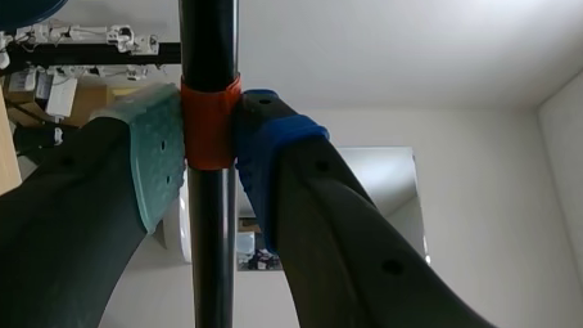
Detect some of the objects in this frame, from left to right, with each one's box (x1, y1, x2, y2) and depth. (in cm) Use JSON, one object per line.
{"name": "cardboard box", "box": [3, 71, 39, 104], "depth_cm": 260.7}
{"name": "white box", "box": [45, 76, 78, 118], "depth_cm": 262.1}
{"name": "cardboard box", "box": [63, 85, 116, 127], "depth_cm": 266.4}

